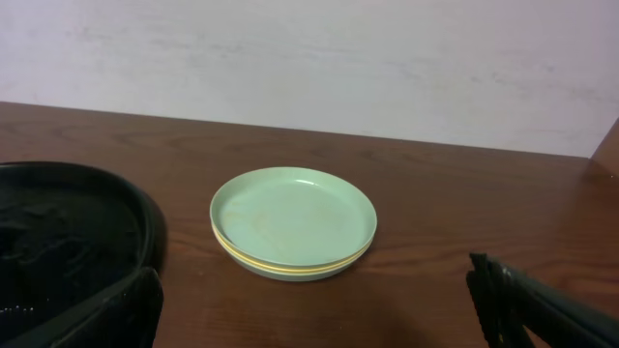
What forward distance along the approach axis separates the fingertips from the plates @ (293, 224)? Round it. Roughly 23cm.
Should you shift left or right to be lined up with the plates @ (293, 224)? Left.
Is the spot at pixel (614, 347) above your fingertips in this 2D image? No.
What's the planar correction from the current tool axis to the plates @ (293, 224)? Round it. 2cm to the left, 13cm down.
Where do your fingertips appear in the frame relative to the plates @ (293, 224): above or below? Below.
